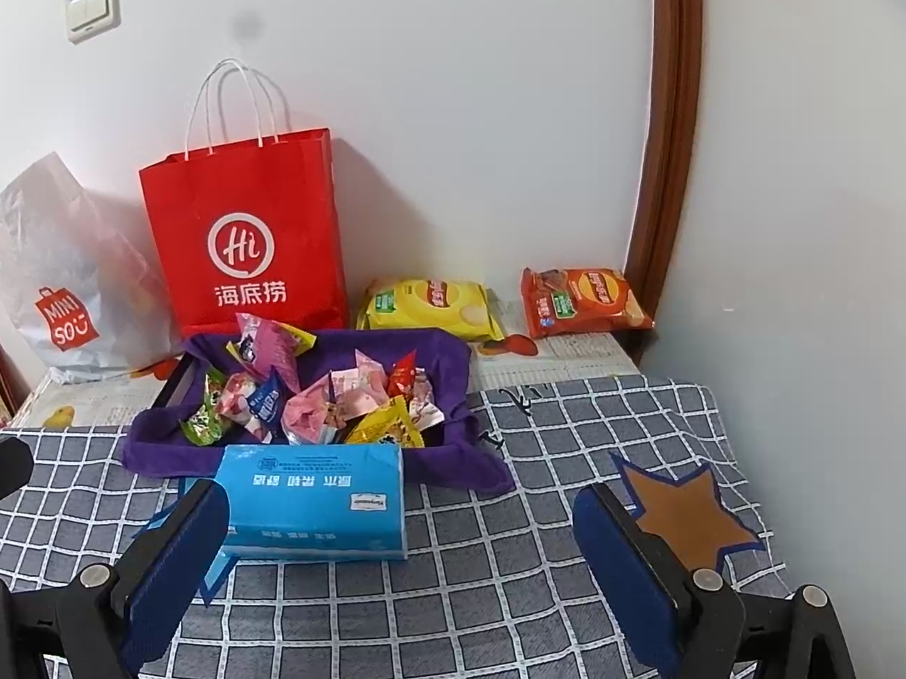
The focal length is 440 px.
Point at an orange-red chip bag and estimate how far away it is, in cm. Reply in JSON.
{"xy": [576, 298], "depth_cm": 58.8}
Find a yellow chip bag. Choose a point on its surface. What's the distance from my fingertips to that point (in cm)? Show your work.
Where the fingertips would meet: pixel (405, 484), depth ≈ 12.9 cm
Yellow chip bag: pixel (454, 307), depth ≈ 57.6 cm
Ahead = object depth - fingertip depth = 57.6 - 12.9 = 44.7 cm
Right of the fingertips ≈ 6.9 cm
Down from the fingertips ≈ -11.1 cm
Straight-line distance = √(ahead² + right² + down²) = √(44.7² + 6.9² + (-11.1)²) = 46.6 cm
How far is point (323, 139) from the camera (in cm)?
42.9
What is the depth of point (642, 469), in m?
0.38
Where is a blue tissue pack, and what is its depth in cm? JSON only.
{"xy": [323, 503], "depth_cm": 30.7}
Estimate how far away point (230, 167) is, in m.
0.42
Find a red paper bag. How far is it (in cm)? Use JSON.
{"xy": [244, 218], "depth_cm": 46.1}
